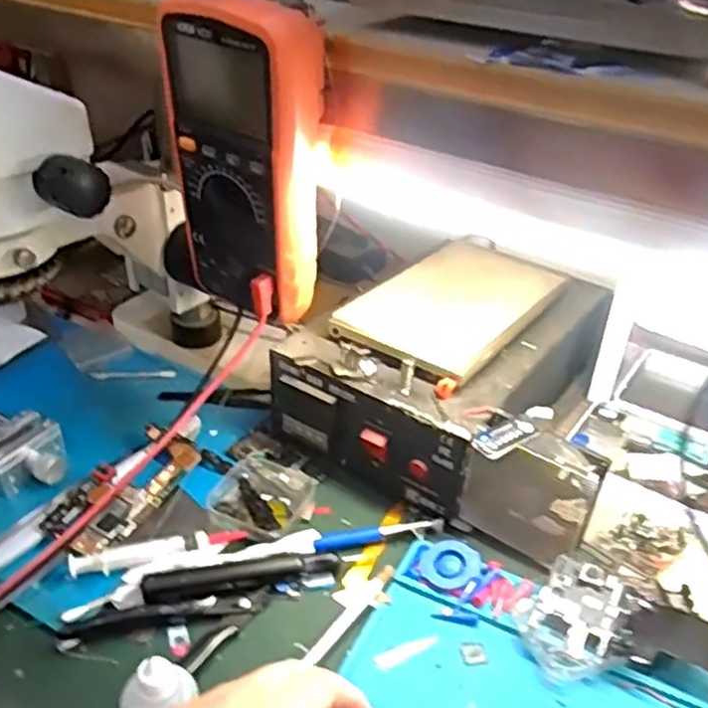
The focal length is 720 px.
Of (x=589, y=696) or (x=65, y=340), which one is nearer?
(x=589, y=696)

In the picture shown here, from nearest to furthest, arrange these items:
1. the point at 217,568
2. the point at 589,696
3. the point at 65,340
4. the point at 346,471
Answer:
the point at 589,696
the point at 217,568
the point at 346,471
the point at 65,340

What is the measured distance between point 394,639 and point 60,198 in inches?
12.83

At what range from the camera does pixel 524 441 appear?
44.9 cm

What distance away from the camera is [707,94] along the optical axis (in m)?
0.331

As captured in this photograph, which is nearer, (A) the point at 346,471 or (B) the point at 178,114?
(B) the point at 178,114

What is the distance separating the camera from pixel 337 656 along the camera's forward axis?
16.24 inches

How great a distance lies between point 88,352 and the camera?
2.180ft

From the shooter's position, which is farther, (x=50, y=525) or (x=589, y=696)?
(x=50, y=525)

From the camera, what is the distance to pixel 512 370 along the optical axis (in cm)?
52.1

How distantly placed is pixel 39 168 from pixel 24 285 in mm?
82

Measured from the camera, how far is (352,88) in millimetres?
421

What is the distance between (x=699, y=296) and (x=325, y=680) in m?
0.419

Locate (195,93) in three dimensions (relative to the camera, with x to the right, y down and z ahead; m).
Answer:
(-0.087, -0.142, 0.409)

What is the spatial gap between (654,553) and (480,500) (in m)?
0.126

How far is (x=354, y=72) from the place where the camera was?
16.27 inches

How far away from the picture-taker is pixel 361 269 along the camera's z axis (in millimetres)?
746

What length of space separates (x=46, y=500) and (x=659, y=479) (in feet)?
1.498

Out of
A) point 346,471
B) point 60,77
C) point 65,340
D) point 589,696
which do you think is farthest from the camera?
point 60,77

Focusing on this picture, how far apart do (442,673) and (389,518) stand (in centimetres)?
12.4

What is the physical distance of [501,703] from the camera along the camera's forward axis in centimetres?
39.1

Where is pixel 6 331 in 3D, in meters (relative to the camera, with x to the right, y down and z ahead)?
(-0.331, -0.021, 0.691)

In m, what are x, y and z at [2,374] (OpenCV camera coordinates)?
(-0.306, 0.018, 0.630)
